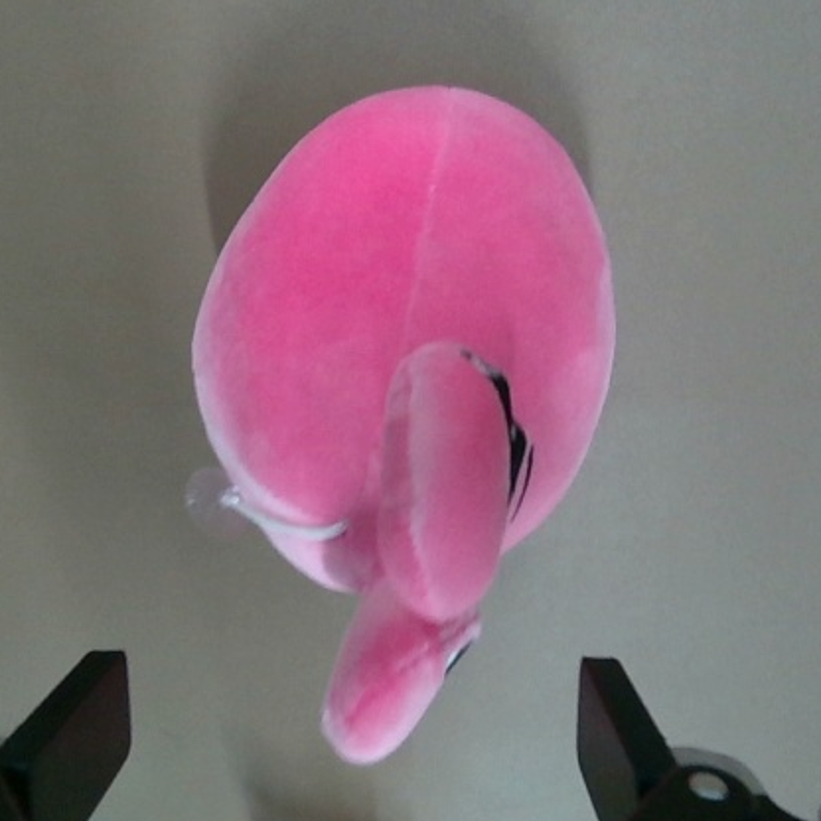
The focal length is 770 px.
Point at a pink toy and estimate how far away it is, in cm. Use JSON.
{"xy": [407, 326], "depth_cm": 20.0}
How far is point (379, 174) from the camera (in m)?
0.212
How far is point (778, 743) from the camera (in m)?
0.434
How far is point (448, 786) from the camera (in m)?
0.496
